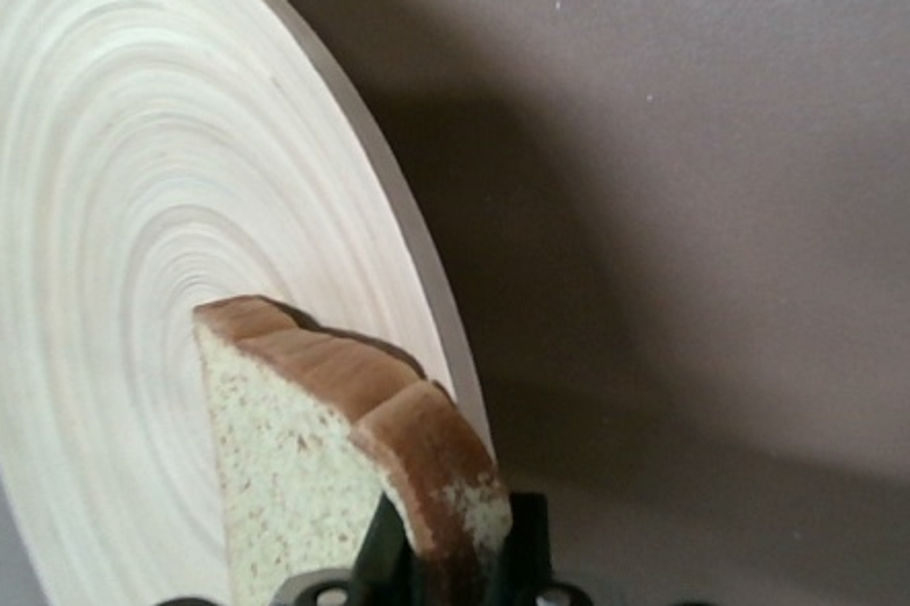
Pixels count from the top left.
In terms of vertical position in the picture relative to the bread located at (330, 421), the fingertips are further down.
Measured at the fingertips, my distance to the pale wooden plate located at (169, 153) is 15.3 centimeters.
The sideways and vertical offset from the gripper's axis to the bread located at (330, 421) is 3.0 centimeters left and 2.3 centimeters up.
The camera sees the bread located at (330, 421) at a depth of 17.0 centimeters.
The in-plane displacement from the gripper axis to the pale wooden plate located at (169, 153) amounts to 9.5 centimeters left and 8.0 centimeters up.
